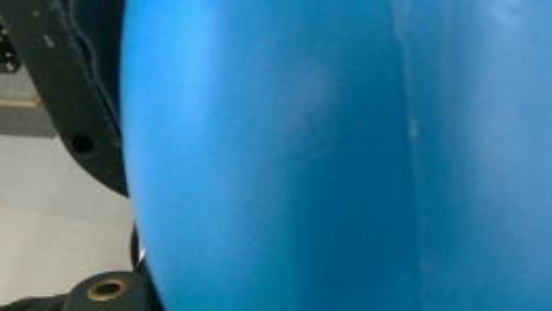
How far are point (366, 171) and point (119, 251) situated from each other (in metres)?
1.137

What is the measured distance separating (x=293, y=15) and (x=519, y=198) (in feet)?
0.112

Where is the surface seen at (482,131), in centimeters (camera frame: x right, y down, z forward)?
(2.4, -0.3, 5.1)

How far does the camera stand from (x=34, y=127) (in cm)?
137.9

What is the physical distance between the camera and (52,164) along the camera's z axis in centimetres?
128.3

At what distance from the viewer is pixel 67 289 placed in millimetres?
1042

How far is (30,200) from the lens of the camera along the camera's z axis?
1213 mm

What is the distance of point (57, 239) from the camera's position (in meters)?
1.131

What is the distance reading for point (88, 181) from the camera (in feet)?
4.070

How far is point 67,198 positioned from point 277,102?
128.2 centimetres

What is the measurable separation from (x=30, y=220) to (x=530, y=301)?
4.276 ft

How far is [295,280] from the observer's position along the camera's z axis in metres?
0.055

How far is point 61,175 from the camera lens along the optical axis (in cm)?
126.0

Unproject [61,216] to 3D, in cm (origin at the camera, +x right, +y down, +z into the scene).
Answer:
(-54.3, 15.7, 117.2)

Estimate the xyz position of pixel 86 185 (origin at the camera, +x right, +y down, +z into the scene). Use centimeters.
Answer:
(-50.3, 8.2, 123.1)

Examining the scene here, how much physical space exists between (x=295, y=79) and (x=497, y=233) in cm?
3.0

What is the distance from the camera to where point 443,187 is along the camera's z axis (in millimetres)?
51

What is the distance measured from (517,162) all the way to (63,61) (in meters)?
0.059
